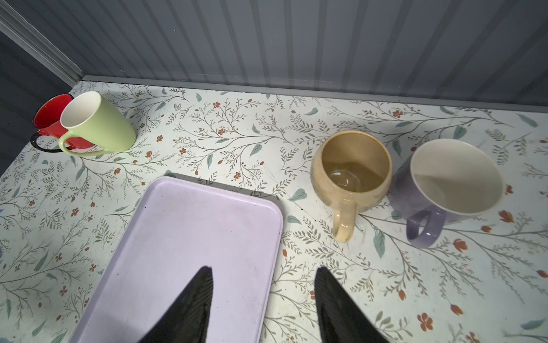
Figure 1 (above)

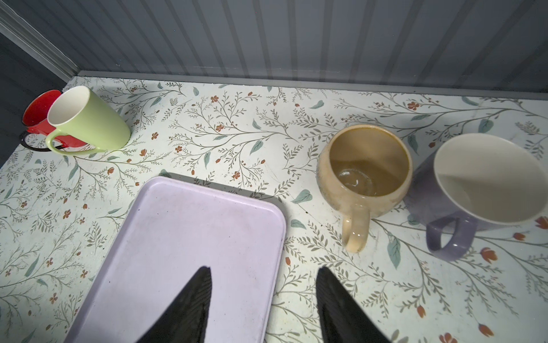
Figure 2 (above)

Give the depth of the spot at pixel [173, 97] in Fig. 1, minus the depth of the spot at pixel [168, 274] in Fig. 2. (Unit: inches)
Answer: 7.7
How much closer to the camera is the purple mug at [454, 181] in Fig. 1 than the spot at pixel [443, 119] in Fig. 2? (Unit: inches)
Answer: 1.5
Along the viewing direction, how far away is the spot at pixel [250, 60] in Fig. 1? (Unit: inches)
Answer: 16.5
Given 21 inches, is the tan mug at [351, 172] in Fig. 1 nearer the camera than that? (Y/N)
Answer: Y.
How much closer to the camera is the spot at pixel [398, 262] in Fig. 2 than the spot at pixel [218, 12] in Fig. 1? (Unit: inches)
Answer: 4.5
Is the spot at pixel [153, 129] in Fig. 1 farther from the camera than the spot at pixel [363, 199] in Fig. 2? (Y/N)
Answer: Y.
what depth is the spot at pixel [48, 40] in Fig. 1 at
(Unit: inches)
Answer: 21.5
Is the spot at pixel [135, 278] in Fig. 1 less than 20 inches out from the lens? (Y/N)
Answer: Y.
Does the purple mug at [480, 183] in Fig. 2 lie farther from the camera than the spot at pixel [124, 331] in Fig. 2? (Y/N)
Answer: N.
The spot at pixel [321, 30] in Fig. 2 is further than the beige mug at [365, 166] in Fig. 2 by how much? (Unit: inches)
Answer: 1.8
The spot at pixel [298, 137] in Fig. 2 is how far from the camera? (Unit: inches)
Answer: 13.2
